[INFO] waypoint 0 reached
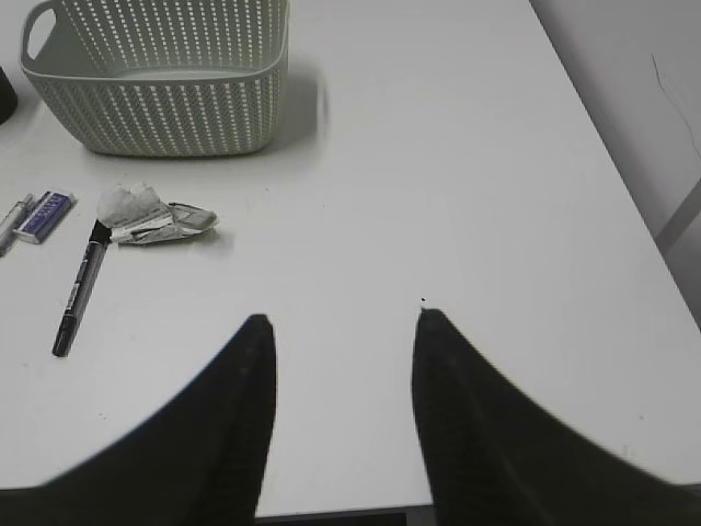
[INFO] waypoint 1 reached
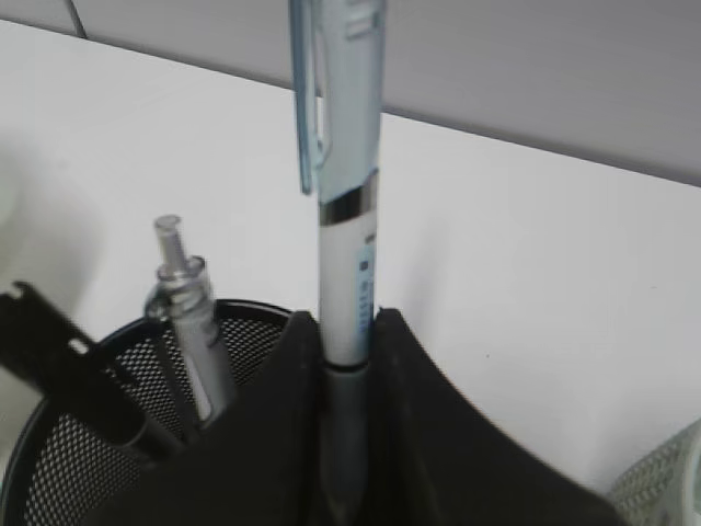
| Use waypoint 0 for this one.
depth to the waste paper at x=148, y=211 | 40 cm |
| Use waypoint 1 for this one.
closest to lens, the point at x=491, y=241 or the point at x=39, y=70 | The point at x=491, y=241 |
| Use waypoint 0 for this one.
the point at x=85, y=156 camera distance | 47 cm |
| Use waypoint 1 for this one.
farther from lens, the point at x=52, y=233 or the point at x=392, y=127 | The point at x=392, y=127 |
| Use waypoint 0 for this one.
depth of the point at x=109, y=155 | 47 cm |
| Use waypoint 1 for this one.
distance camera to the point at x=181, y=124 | 28 cm |
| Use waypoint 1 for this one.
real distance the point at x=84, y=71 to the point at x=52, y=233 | 10 cm |
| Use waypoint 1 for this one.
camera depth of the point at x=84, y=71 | 29 cm |
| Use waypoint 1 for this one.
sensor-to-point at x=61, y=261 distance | 23 cm |
